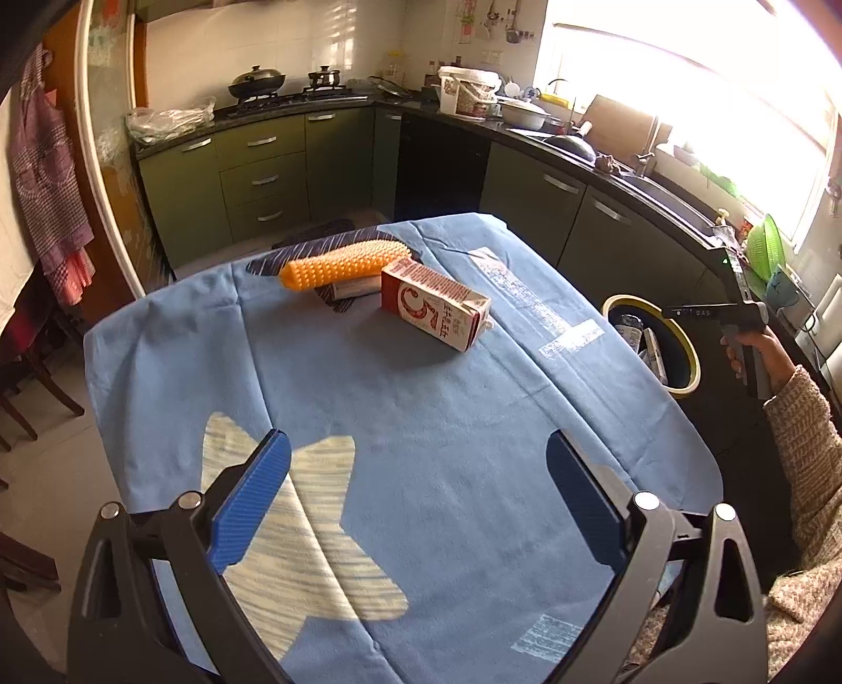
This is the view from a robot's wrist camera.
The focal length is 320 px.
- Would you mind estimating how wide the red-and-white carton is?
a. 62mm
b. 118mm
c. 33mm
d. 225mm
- a.
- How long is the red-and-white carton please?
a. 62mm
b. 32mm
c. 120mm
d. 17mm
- c.
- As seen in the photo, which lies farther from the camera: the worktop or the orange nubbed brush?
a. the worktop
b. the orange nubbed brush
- b.
